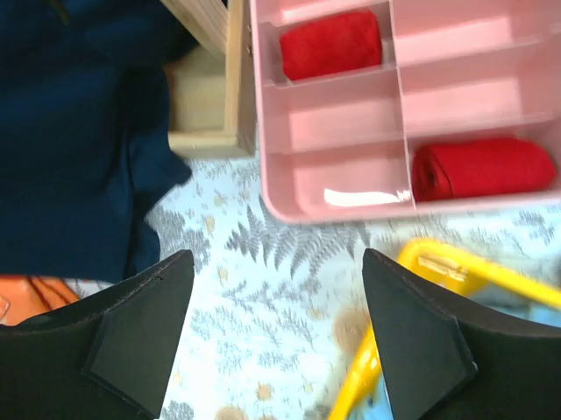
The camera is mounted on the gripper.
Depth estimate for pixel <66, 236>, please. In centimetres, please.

32.0 centimetres.

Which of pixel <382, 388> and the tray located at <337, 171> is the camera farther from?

The tray located at <337, 171> is farther.

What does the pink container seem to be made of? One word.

Plastic

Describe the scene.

A pink container with compartments holds two red rolled items on a pale surface with a floral print. Dark blue fabric and a light wooden box-like object are at the upper left, with a bit of orange at the lower left edge. A yellow-rimmed object with something light blue inside is at the lower right, and two black gripper fingers reach in from the bottom.

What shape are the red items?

They are roughly cylindrical, like short rolls.

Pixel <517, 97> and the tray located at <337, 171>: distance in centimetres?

I get 17.3 centimetres.

